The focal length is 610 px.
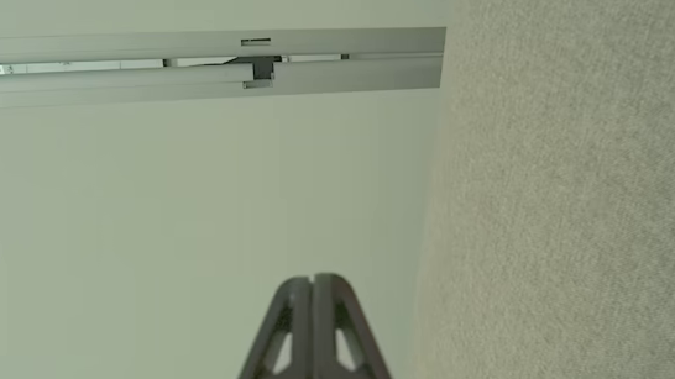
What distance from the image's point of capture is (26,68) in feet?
2.285

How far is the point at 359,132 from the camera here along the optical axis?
31.58 inches

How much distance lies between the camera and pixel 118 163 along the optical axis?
2.521 feet

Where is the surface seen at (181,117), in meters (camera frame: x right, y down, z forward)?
(-0.196, -0.089, 0.759)

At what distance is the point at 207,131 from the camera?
771mm

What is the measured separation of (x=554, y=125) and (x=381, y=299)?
697mm

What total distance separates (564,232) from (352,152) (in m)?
0.570

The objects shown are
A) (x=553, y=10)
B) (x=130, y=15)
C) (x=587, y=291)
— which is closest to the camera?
(x=587, y=291)

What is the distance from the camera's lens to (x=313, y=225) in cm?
85.1

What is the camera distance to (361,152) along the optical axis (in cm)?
81.4

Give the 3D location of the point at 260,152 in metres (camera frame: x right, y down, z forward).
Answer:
(-0.101, -0.047, 0.794)

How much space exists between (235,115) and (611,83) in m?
0.594

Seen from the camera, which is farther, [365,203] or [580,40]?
[365,203]

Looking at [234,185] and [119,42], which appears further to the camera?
[234,185]

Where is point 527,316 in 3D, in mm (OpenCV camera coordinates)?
(86, 58, 282)

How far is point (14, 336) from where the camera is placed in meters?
0.842

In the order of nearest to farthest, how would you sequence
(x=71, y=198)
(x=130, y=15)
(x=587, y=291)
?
(x=587, y=291)
(x=130, y=15)
(x=71, y=198)

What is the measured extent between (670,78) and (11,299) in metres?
0.857

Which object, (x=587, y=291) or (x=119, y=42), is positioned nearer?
(x=587, y=291)

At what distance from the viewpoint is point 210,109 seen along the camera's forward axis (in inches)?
29.95

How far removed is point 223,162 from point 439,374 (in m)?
0.465

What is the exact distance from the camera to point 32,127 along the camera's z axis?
725 mm

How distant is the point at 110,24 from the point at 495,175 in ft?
1.775
